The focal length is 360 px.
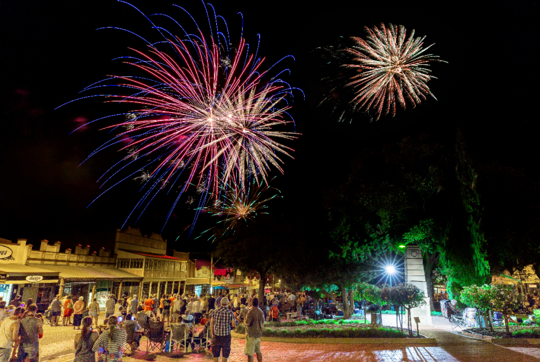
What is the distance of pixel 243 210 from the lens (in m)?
27.8

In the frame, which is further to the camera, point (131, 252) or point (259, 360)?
point (131, 252)

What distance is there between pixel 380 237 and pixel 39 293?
20907 millimetres

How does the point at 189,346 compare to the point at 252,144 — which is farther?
the point at 252,144

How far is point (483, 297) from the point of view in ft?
46.6

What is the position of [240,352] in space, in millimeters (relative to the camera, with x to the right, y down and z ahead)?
(-952, 5589, 11625)

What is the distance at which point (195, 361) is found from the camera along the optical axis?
33.3 ft

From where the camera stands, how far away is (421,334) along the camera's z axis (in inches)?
558

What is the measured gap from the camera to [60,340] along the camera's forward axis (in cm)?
1353

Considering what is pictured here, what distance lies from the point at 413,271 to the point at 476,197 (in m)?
4.82

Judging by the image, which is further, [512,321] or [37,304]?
[37,304]

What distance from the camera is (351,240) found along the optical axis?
63.9 ft

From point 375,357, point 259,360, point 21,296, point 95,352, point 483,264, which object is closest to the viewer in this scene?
point 95,352

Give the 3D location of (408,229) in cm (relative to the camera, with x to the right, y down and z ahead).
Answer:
(735, 257, 1892)

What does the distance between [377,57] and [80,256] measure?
83.7 ft

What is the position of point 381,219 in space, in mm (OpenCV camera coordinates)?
(5956, 2056, 19094)

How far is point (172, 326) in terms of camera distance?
1114 cm

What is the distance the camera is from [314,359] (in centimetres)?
1048

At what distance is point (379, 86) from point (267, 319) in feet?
45.1

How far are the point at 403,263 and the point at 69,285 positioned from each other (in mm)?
22167

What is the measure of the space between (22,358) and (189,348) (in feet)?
15.8

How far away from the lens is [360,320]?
19.4m

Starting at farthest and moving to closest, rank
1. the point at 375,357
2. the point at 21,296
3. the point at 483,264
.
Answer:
the point at 21,296 > the point at 483,264 > the point at 375,357
